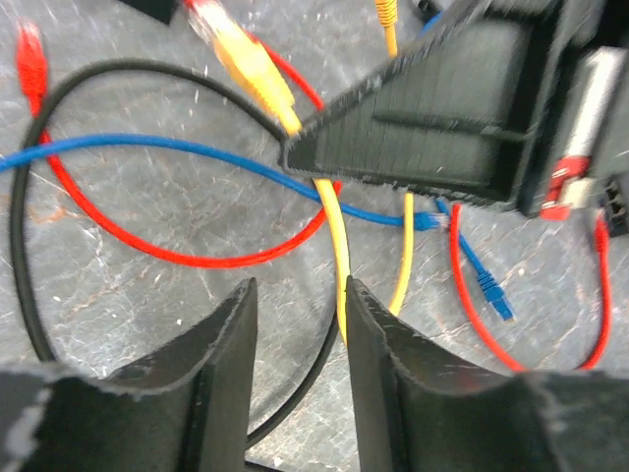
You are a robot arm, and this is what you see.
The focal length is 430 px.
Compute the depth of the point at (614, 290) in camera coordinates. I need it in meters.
0.413 metres
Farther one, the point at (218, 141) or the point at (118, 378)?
The point at (218, 141)
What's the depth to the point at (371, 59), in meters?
0.361 metres
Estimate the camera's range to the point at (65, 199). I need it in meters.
0.231 metres
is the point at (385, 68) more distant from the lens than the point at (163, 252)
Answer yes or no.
No
